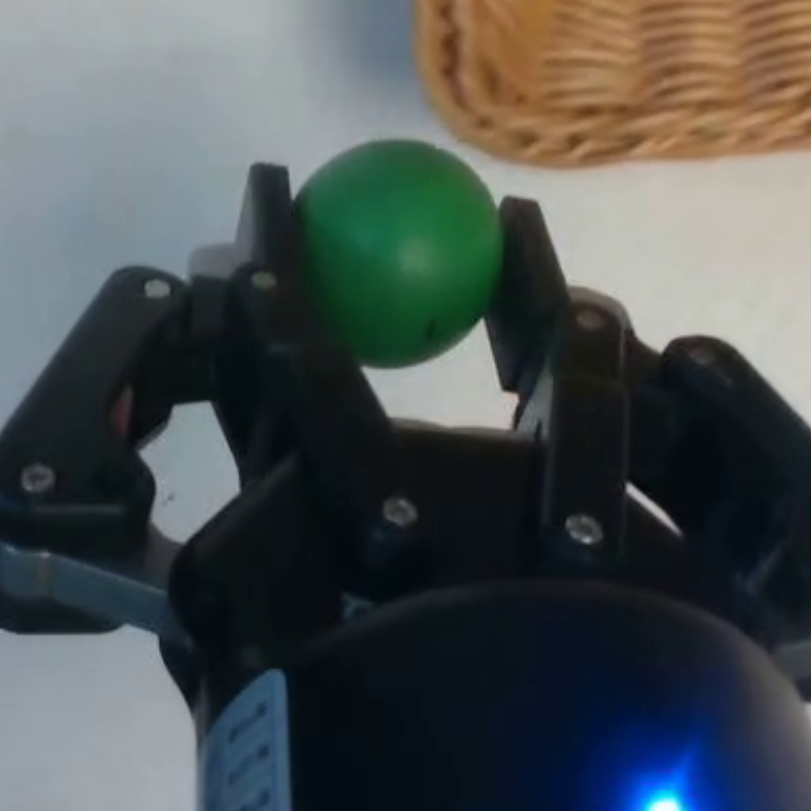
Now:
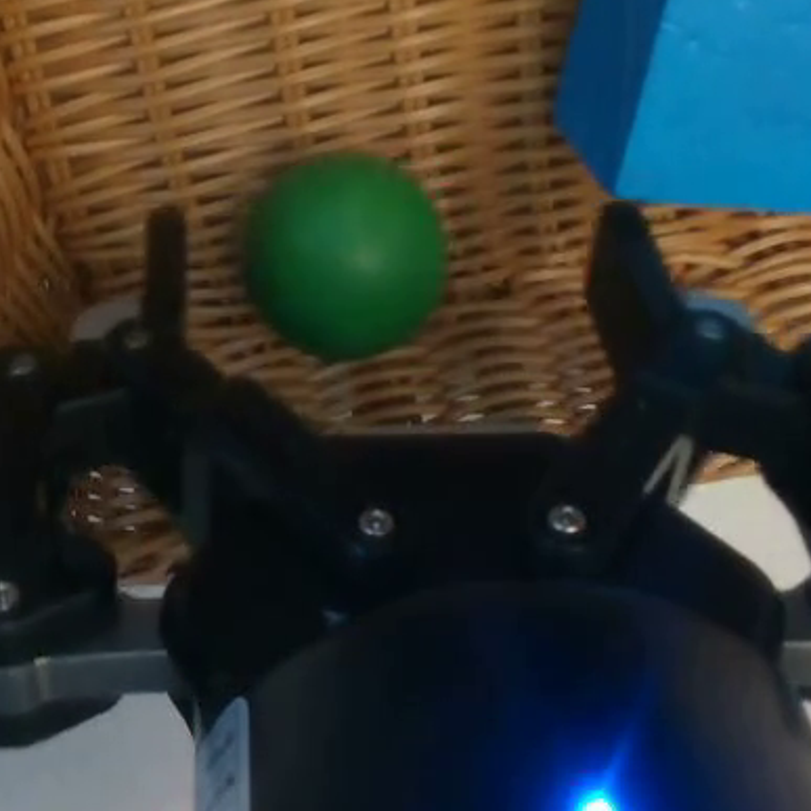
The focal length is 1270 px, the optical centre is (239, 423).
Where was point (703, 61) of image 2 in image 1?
out of view
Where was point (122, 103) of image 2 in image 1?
out of view
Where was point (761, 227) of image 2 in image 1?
out of view
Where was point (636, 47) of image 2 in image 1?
out of view
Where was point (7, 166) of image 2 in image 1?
out of view
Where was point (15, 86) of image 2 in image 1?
out of view
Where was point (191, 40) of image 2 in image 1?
out of view
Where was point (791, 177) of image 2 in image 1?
out of view
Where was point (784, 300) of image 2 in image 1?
out of view
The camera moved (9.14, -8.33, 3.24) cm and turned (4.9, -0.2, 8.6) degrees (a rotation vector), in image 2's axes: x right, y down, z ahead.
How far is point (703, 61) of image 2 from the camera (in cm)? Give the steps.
Same point in image 1: out of view, so can't triangulate
Depth by eye ≈ 22.1 cm
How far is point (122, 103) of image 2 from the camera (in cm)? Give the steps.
Same point in image 1: out of view, so can't triangulate
Depth by eye ≈ 27.3 cm
